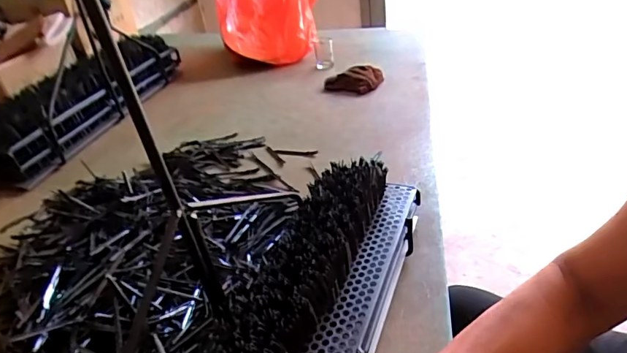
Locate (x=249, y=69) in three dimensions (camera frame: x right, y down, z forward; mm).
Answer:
(-162, -286, 1313)

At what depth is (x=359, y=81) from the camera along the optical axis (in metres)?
1.091

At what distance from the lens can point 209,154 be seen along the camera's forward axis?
0.921m

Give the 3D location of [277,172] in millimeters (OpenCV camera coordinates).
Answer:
(-62, -6, 864)

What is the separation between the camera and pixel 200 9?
187.3cm

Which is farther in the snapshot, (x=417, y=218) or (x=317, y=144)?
(x=317, y=144)

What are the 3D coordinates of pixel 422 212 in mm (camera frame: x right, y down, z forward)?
(175, 56, 710)

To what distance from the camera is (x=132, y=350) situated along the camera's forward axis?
1.709 ft

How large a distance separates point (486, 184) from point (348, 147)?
67.7cm

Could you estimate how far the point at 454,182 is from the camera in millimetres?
1669

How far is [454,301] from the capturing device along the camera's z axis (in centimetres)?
65.4

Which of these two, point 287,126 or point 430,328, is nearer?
point 430,328

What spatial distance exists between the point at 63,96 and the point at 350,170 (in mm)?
632

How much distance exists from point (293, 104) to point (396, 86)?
27.6 centimetres

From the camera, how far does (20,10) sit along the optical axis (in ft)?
3.856

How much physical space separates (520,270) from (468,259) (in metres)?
0.158

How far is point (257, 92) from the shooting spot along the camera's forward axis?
1150 millimetres

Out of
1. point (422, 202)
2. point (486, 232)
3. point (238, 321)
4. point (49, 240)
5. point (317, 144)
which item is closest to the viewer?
point (238, 321)

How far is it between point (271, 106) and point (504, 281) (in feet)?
2.684

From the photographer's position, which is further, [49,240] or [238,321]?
[49,240]

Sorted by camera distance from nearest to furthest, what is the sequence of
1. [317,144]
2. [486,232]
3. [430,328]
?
[430,328] < [317,144] < [486,232]

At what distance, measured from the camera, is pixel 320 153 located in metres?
0.888

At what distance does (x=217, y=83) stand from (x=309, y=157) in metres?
0.414
